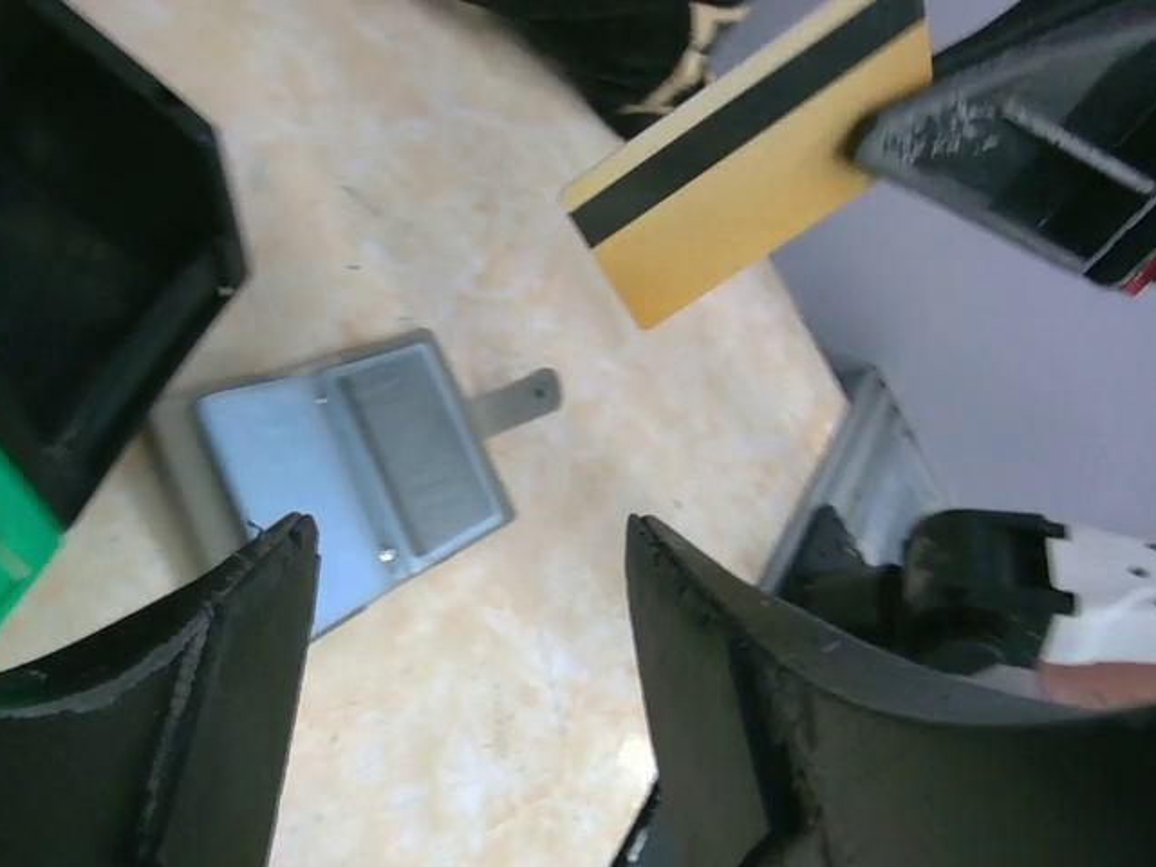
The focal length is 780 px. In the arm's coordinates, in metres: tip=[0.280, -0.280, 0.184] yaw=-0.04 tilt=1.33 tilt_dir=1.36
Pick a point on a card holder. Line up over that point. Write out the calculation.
Card holder: at (342, 470)
Where the gripper would land: (186, 640)
Offset right in the picture ≈ 0.049 m
Offset up in the picture ≈ 0.071 m
Picture right, in the arm's axes = (cos(yaw), sin(yaw)) = (cos(-0.04), sin(-0.04)) = (0.999, -0.040)
Picture up, in the arm's axes = (-sin(yaw), cos(yaw)) = (0.040, 0.999)
Move = offset right × picture right + offset up × picture up = 0.049 × (0.999, -0.040) + 0.071 × (0.040, 0.999) = (0.052, 0.069) m
Goal = tip + move = (0.280, -0.280) + (0.052, 0.069) = (0.332, -0.211) m
Length of the move = √(0.052² + 0.069²) = 0.086 m
Lined up already (within 0.02 m)? 0.086 ≥ 0.02, so no
